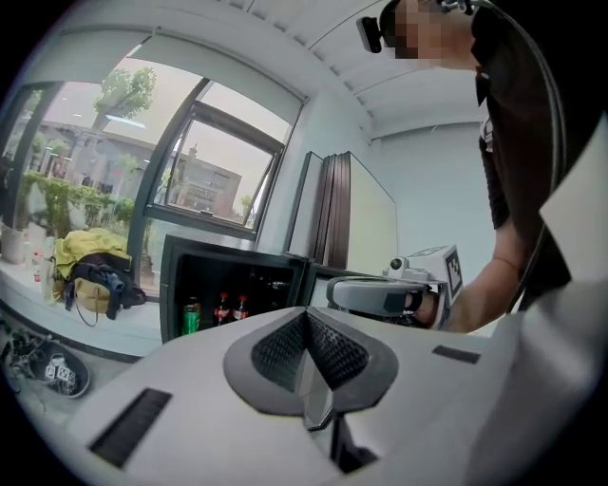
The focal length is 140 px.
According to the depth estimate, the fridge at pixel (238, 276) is 0.568 m from the camera.
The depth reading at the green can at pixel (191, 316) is 0.370 m.
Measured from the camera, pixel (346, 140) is 1.340 m away.
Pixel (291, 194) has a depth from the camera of 1.019 m.
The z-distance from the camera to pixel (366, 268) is 0.860 m.
